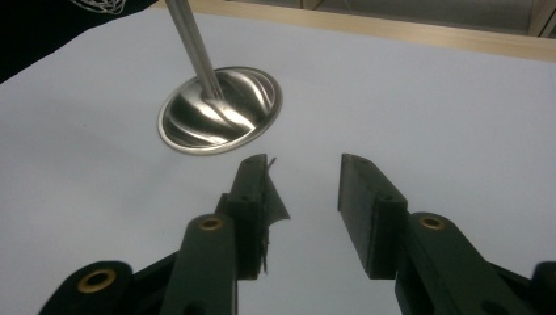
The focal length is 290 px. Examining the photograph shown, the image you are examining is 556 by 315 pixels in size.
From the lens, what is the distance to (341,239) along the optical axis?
0.219 m

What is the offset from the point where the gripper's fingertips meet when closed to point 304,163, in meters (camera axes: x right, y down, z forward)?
(0.017, -0.001, 0.155)

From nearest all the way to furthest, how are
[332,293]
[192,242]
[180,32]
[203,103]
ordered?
[192,242] < [332,293] < [180,32] < [203,103]

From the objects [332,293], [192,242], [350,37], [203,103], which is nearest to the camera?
[192,242]

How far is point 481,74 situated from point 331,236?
0.799 feet

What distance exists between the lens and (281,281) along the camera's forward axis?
209 mm

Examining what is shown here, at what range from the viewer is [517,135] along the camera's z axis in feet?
0.811

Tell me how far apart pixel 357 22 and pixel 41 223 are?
471 mm

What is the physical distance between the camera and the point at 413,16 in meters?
1.608

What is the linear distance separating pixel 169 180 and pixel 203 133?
60 mm

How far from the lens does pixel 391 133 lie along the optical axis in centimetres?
27.2

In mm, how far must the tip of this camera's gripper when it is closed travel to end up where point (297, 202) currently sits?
137

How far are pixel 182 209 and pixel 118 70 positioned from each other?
0.279 m

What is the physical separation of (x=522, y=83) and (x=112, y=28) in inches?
23.98

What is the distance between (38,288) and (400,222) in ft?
0.988

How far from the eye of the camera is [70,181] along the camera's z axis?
30.1 cm

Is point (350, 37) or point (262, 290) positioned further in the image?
point (350, 37)

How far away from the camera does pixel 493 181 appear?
0.225 metres

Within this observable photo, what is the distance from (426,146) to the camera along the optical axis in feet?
0.842

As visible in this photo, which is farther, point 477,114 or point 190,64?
point 190,64

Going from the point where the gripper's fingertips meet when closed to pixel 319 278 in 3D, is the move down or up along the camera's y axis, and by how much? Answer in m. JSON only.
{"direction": "down", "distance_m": 0.081}

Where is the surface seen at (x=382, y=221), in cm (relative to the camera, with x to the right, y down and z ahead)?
(2.7, 1.6, 7.3)

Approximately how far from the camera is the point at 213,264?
0.057 meters

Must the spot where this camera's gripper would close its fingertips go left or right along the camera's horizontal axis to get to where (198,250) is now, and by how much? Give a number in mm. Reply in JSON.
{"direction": "left", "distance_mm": 26}

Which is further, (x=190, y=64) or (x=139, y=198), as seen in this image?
(x=190, y=64)

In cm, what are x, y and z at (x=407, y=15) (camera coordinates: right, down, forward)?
(74.8, -81.9, 163.4)

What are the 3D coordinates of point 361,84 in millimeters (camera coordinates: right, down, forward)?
(94, -82, 321)
